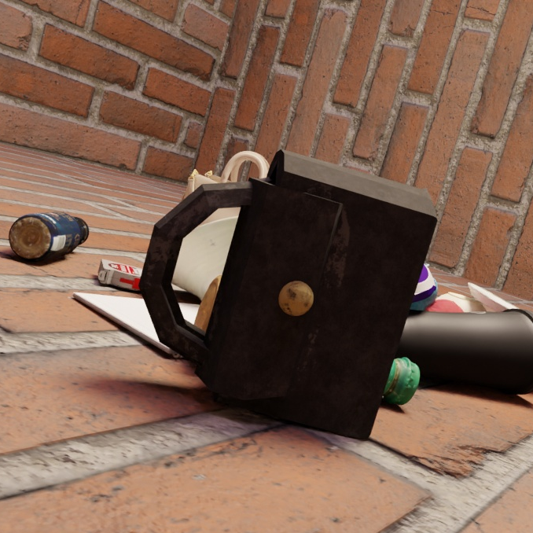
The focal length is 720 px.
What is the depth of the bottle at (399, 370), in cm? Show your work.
Endpoints: (201, 300), (415, 391)
Actual span ~ 21.1 cm
Apparent span = sqrt((415 - 201)**2 + (391 - 300)**2) = 233 px
Depth = focal length * actual span / apparent span = 720 * 21.1 / 233 = 65.2 cm
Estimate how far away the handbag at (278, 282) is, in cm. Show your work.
Endpoints: (150, 236), (408, 316)
Actual span ~ 20.4 cm
Apparent span = sqrt((408 - 150)**2 + (316 - 236)**2) = 270 px
Depth = focal length * actual span / apparent span = 720 * 20.4 / 270 = 54.4 cm
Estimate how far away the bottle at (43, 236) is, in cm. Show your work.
Endpoints: (8, 237), (89, 232)
Actual span ~ 10.0 cm
Apparent span = sqrt((89 - 8)**2 + (237 - 232)**2) = 81 px
Depth = focal length * actual span / apparent span = 720 * 10.0 / 81 = 88.9 cm
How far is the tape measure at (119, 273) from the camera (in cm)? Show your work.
Endpoints: (98, 270), (140, 280)
Actual span ~ 5.1 cm
Apparent span = sqrt((140 - 98)**2 + (280 - 270)**2) = 43 px
Depth = focal length * actual span / apparent span = 720 * 5.1 / 43 = 85.4 cm
